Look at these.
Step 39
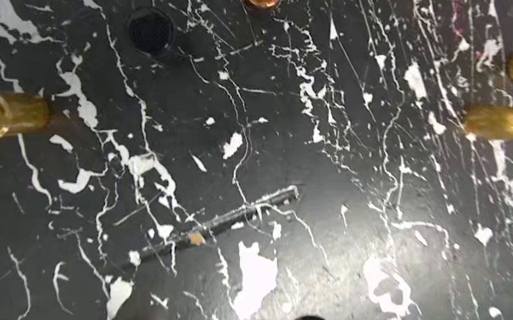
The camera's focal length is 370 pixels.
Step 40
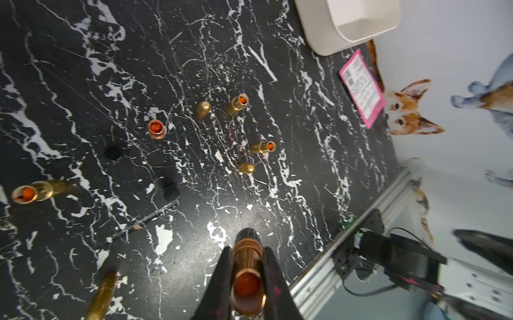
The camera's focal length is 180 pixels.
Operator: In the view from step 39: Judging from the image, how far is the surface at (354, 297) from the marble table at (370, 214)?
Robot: About 4.9cm.
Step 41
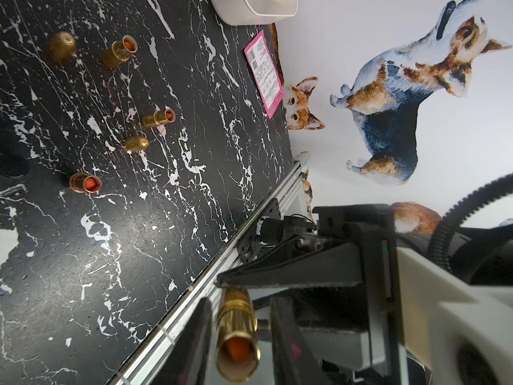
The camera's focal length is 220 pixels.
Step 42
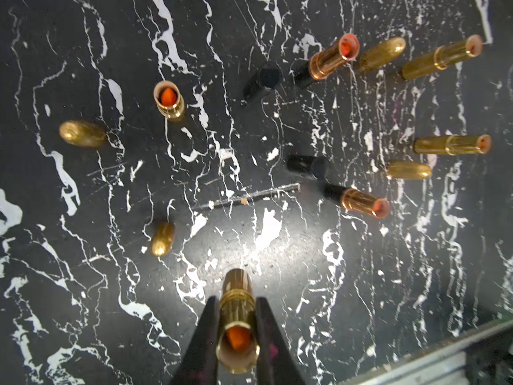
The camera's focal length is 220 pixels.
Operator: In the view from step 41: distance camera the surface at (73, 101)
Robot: About 23.1cm.
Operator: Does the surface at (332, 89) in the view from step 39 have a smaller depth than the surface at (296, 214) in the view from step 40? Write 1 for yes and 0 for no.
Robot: 1
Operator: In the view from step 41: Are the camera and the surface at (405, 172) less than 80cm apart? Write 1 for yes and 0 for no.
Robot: 1
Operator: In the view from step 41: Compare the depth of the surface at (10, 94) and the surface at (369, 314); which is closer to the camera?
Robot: The surface at (369, 314).
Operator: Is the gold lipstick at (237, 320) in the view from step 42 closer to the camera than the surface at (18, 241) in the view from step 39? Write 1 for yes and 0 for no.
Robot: 1
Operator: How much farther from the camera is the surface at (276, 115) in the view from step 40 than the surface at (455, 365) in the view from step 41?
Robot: 28.3cm.
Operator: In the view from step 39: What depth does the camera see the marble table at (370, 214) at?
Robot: About 21.6cm.
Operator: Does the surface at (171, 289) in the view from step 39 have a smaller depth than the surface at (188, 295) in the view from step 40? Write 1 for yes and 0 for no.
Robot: 1
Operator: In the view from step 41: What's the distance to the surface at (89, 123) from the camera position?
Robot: About 24.5cm.
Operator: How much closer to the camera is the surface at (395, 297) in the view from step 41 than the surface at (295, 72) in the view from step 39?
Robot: 7.4cm.
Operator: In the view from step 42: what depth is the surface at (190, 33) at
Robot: About 18.0cm.
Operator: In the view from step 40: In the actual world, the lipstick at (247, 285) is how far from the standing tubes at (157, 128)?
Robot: About 19.3cm.
